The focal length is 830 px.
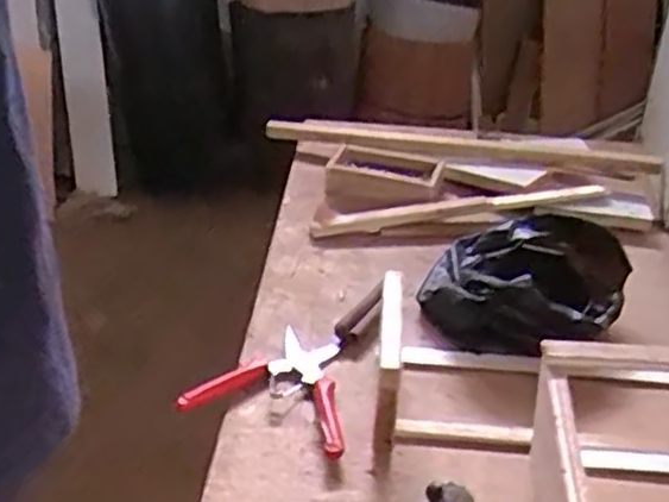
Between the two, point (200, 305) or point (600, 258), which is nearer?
point (600, 258)

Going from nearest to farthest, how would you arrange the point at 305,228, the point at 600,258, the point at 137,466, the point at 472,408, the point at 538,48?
the point at 472,408, the point at 600,258, the point at 305,228, the point at 137,466, the point at 538,48

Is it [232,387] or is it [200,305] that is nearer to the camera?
[232,387]

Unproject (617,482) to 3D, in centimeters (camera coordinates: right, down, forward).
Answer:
(22.5, 18.4, 64.8)

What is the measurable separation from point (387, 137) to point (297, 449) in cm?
52.3

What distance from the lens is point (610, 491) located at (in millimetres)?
638

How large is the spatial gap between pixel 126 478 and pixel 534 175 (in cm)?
88.7

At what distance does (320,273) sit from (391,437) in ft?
0.86

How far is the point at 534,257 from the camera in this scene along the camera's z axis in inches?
33.87

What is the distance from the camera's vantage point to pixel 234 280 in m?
1.51

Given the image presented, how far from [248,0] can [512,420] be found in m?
1.63

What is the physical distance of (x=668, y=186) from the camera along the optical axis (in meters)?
0.98

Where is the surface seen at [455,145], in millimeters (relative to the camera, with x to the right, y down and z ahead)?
(155, -135, 1051)

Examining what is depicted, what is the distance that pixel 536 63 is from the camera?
2.20m

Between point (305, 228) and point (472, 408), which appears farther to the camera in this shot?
point (305, 228)

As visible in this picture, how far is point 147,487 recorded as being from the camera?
1416mm

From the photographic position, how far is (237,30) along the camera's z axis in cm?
207.8

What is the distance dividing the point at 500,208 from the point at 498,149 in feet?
0.48

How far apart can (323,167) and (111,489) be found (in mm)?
722

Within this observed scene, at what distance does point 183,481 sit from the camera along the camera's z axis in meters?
1.41

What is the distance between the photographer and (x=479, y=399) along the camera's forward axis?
0.72m

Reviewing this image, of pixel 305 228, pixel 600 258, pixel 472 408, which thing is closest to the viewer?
pixel 472 408

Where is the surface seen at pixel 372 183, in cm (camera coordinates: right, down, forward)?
(4.7, -8.3, 101.6)
